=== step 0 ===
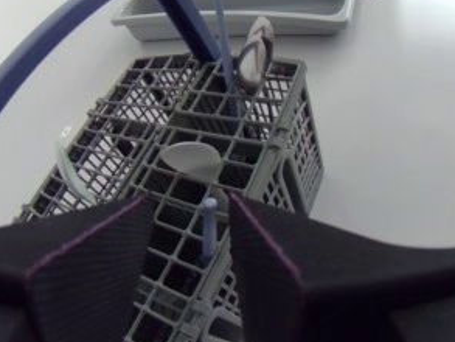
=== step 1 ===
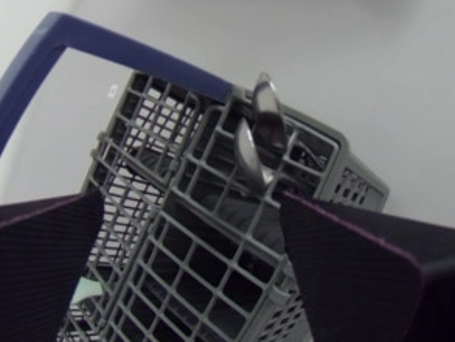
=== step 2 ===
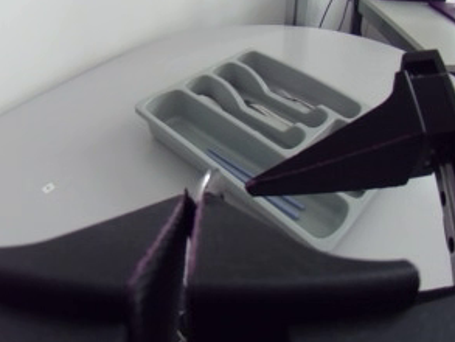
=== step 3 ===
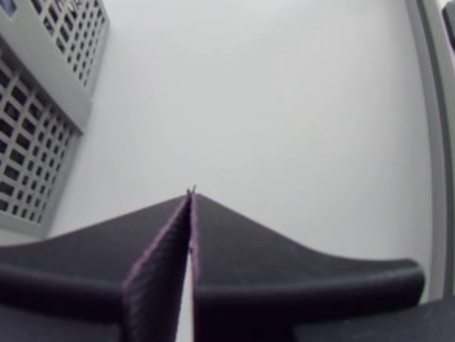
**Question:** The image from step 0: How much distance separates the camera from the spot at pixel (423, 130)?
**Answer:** 11.1 in

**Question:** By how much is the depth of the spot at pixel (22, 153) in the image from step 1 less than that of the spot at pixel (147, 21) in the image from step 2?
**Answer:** 8.5 in

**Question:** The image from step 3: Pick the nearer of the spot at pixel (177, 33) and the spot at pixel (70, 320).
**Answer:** the spot at pixel (70, 320)

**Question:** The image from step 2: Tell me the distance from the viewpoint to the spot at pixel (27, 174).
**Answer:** 19.7 in

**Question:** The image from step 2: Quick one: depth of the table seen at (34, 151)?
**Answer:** 21.2 in

